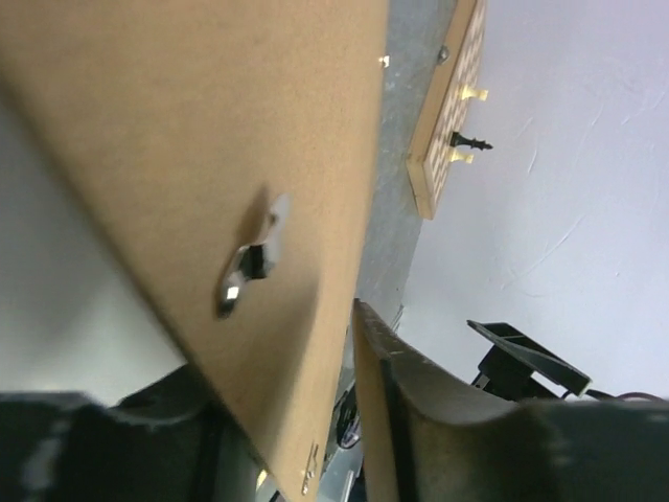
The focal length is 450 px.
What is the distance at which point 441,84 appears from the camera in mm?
579

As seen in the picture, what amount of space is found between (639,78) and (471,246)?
0.396 meters

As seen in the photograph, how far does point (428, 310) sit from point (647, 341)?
1.335ft

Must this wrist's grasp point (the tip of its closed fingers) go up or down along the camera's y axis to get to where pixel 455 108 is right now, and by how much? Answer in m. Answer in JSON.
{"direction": "up", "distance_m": 0.228}

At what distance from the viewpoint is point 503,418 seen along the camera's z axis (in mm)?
36

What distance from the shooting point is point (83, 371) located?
0.512 feet

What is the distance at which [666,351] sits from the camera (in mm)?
852

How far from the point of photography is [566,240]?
86.9 centimetres

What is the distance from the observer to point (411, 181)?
0.641 meters

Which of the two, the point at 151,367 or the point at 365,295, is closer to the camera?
the point at 151,367

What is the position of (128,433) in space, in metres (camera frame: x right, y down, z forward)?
(-0.018, 0.016, 0.039)

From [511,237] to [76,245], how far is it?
87.5cm

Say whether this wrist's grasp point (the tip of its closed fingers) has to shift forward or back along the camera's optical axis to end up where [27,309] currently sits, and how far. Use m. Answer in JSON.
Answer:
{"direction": "back", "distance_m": 0.021}

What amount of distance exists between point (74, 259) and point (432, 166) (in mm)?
548

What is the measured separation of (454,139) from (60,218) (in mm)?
676

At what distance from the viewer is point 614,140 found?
2.646ft

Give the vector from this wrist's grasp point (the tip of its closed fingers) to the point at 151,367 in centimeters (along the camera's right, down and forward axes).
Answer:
(-7.2, 3.2, 4.4)

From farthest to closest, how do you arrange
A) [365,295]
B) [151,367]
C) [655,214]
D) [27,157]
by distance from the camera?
1. [655,214]
2. [365,295]
3. [151,367]
4. [27,157]

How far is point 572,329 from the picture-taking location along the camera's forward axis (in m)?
0.901

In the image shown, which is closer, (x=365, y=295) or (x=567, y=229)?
(x=365, y=295)

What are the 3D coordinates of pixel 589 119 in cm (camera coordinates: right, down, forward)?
(44.9, -23.2, 81.3)

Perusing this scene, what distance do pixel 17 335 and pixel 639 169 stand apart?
935 millimetres

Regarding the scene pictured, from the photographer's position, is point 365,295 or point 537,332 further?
point 537,332

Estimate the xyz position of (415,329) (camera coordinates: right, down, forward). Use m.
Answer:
(0.179, 0.176, 1.017)

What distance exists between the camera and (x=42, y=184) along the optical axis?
0.121 meters

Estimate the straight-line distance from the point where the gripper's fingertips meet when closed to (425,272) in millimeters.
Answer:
852

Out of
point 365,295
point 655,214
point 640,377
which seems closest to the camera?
point 365,295
